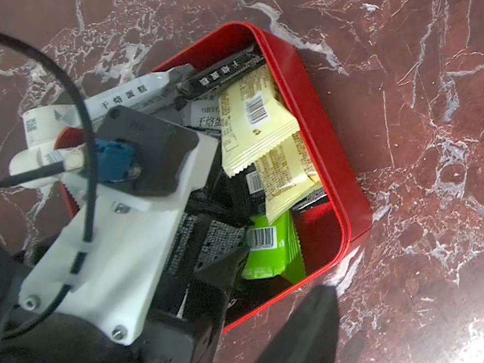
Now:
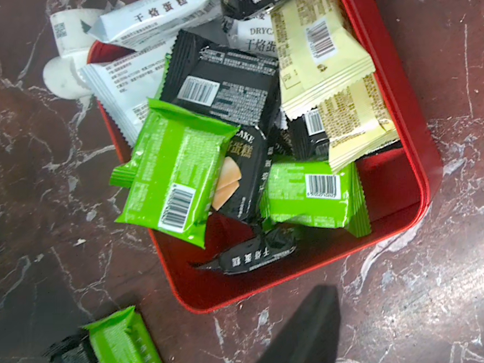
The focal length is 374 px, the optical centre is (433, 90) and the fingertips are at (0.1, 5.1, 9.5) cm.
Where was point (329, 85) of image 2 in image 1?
[262, 145]
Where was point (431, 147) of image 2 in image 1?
[361, 197]
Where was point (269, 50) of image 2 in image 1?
[217, 124]
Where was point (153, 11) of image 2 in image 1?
[117, 98]
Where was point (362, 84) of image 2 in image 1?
[293, 144]
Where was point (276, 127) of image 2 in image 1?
[222, 190]
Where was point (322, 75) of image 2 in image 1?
[256, 137]
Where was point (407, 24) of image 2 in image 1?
[336, 95]
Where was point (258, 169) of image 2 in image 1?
[204, 230]
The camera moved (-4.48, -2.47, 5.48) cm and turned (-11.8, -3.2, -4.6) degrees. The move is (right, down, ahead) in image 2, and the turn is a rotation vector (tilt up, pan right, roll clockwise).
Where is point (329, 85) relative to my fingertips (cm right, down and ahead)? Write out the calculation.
In image 1: (262, 145)
Lens distortion: small
Without the rotation = (262, 145) rotated by (11.8, 3.2, 4.6) degrees = (287, 55)
Parallax in x = 287 - 329 = -42 px
Pixels from centre = 287 - 433 = -146 px
Depth = (focal length · move right - pixels from centre · move ahead) / parallax = (374 · (-4.48) - (-146) · 5.48) / (-42) = (-1675.52 - (-800.08)) / (-42) = -875.44 / (-42) = 20.8 cm
Right of the camera = (x - centre x) · depth / focal length = (329 - 433) · 20.8 / 374 = -5.8 cm
Down from the camera = (y - centre y) · depth / focal length = (85 - 90) · 20.8 / 374 = -0.3 cm
Offset = (right, down, depth) - fingertips = (-5.8, -0.3, 20.8) - (0.1, 5.1, 9.5) = (-5.9, -5.4, 11.3) cm
Between the fingers? no
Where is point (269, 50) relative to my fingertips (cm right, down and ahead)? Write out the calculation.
In image 1: (217, 124)
Lens distortion: small
Without the rotation = (217, 124) rotated by (11.8, 3.2, 4.6) degrees = (244, 31)
Parallax in x = 244 - 269 = -25 px
Pixels from centre = 244 - 433 = -189 px
Depth = (focal length · move right - pixels from centre · move ahead) / parallax = (374 · (-4.48) - (-189) · 5.48) / (-25) = (-1675.52 - (-1035.72)) / (-25) = -639.8 / (-25) = 25.6 cm
Right of the camera ≈ -11.2 cm
Down from the camera ≈ -2.5 cm
Offset = (right, down, depth) - fingertips = (-11.2, -2.5, 25.6) - (0.1, 5.1, 9.5) = (-11.3, -7.6, 16.1) cm
Between the fingers? no
